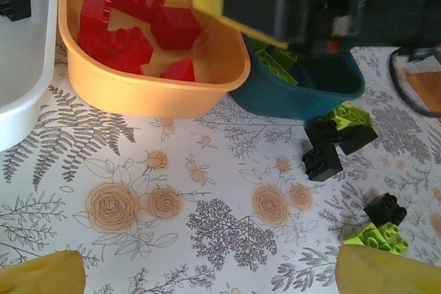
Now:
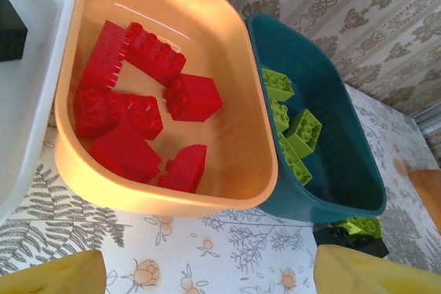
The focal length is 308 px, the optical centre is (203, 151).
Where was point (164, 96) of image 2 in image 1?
[151, 32]
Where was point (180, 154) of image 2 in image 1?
[170, 67]
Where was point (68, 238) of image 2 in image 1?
[91, 137]
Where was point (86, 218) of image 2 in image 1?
[102, 124]
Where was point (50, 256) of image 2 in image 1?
[80, 150]
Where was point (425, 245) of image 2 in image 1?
[427, 138]
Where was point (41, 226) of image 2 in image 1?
[69, 130]
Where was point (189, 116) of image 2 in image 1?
[175, 43]
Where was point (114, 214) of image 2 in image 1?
[124, 121]
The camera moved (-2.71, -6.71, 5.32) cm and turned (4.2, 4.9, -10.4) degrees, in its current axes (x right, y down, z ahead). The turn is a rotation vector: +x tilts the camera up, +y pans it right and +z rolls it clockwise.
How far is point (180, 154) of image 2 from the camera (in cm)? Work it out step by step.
Same point in image 1: (170, 67)
Lens distortion: small
With the camera's turn undone = (170, 67) rotated by (-4.2, -4.9, 10.4) degrees = (158, 83)
Shift in y = 83 - 154 = -71 px
Pixels from centre = 83 - 151 = -68 px
Depth = (focal length × move down - pixels from centre × move ahead) / shift = (308 × (-6.71) - (-68) × 5.32) / (-71) = (-2066.68 - (-361.76)) / (-71) = -1704.92 / (-71) = 24.0 cm
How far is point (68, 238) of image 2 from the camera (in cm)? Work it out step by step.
Same point in image 1: (91, 137)
Lens distortion: small
With the camera's turn undone = (91, 137) rotated by (-4.2, -4.9, 10.4) degrees = (63, 136)
Shift in y = 136 - 238 = -102 px
Pixels from centre = 136 - 151 = -15 px
Depth = (focal length × move down - pixels from centre × move ahead) / shift = (308 × (-6.71) - (-15) × 5.32) / (-102) = (-2066.68 - (-79.8)) / (-102) = -1986.88 / (-102) = 19.5 cm
